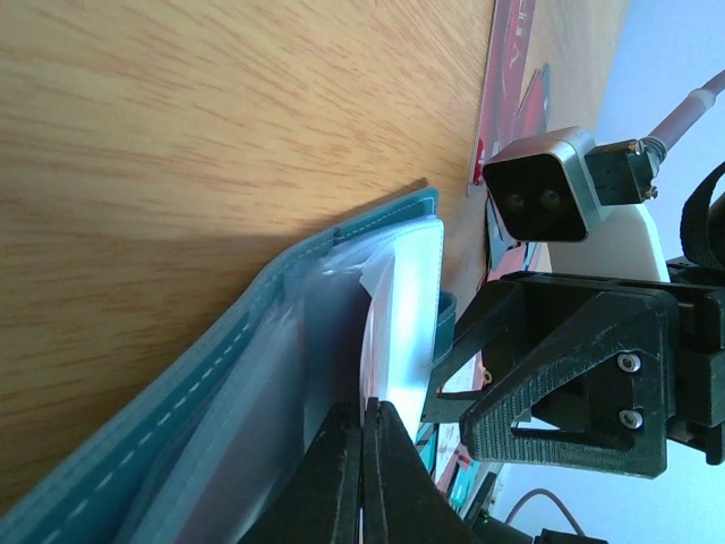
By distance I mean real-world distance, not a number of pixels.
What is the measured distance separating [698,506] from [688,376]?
683 mm

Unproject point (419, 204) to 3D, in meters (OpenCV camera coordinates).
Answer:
(0.020, -0.021, 0.145)

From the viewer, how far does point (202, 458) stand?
7.2cm

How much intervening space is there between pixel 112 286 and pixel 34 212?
0.015 m

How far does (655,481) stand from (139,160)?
0.838m

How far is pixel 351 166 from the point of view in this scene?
10.9 cm

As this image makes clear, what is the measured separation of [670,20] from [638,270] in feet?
2.104

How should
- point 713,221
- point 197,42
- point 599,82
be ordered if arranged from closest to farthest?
point 197,42, point 713,221, point 599,82

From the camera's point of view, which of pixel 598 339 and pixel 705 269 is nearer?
pixel 598 339

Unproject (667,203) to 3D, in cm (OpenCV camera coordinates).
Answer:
(44.3, -9.4, 63.0)

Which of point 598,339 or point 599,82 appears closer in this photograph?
point 598,339

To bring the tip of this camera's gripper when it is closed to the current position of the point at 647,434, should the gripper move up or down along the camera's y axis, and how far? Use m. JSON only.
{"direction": "down", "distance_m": 0.024}

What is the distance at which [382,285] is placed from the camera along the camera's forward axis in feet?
0.381

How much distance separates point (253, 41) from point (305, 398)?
0.241 ft

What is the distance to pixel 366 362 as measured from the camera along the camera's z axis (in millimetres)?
104

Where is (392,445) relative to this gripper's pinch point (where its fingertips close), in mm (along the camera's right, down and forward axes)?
(5, -5, -23)

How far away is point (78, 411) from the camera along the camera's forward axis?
0.063 meters

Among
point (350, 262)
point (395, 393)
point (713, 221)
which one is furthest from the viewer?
point (713, 221)

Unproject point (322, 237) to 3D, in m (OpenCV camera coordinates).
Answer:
(-0.009, -0.007, 0.104)

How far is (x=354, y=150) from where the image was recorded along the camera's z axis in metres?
0.108

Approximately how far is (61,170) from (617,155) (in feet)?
0.552

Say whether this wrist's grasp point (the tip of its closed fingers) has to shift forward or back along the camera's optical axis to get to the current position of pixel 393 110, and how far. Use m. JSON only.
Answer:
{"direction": "forward", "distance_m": 0.025}

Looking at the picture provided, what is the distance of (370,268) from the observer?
111 millimetres

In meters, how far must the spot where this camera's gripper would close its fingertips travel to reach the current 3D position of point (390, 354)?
0.039

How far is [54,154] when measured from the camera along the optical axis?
0.172ft

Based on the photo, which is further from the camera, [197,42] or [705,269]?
[705,269]

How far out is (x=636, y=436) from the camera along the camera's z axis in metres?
0.154
